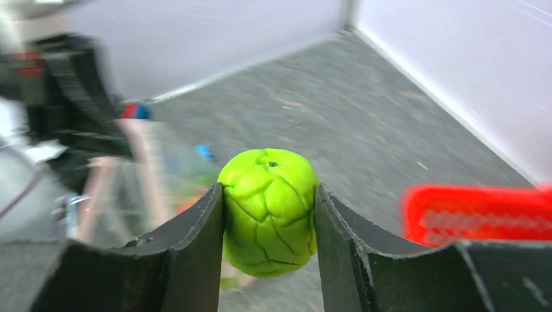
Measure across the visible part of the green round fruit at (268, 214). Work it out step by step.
True span ~ 6.4 cm
Opposite edges: (268, 149), (268, 277)
Apparent span = 277 - 149 = 128 px
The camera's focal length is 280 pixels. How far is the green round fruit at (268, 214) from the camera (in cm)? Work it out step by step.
Depth = focal length * true span / apparent span = 280 * 6.4 / 128 = 14.0 cm
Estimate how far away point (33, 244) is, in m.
0.03
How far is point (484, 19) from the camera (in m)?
0.52
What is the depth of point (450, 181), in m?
0.54
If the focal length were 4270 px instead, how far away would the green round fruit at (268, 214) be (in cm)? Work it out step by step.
Depth = focal length * true span / apparent span = 4270 * 6.4 / 128 = 213.5 cm
